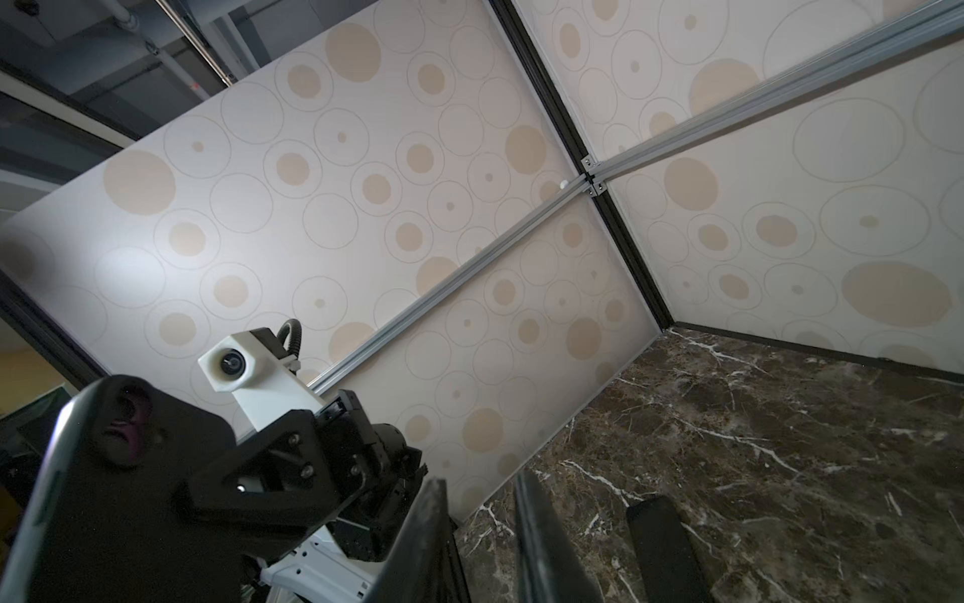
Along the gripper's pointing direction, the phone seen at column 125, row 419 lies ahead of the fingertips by 4.9 centimeters.
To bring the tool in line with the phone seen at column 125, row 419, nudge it left.
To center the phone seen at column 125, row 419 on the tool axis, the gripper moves 15.4 centimeters left and 2.3 centimeters down.
